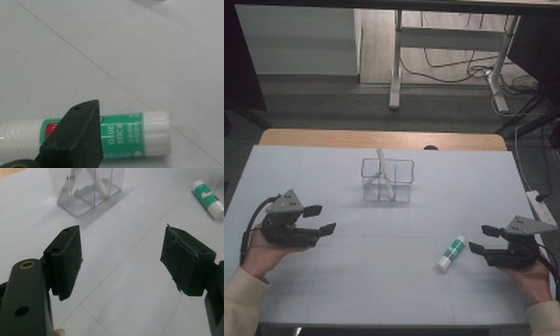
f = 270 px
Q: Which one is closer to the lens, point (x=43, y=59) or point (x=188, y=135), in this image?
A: Closer: point (x=188, y=135)
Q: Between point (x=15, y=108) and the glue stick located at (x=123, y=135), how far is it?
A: 96 mm
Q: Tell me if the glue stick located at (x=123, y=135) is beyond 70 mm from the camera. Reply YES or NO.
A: YES.
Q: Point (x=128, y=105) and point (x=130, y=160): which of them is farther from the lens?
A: Point (x=128, y=105), I'd say.
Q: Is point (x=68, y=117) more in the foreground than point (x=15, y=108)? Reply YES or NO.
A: YES.
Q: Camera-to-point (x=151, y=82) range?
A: That's 196 mm.
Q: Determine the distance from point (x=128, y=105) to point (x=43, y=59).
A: The distance is about 94 mm.
